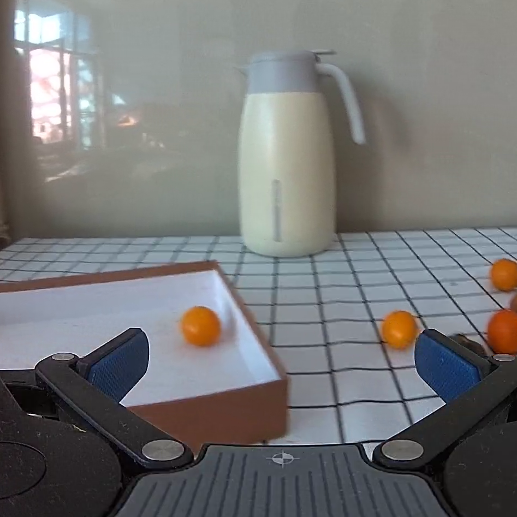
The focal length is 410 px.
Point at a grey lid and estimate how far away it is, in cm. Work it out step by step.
Pixel: (284, 73)
Edge pixels: (246, 72), (316, 70)
Size in the image = sqrt((316 - 246)^2 + (72 - 70)^2) = 70 px
Real size ≈ 9.2 cm
Distance from the camera = focal length * real size / size in the image = 410 * 9.2 / 70 = 53.9 cm
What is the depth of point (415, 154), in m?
0.652
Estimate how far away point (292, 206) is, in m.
0.526
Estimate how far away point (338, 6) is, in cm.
59.0
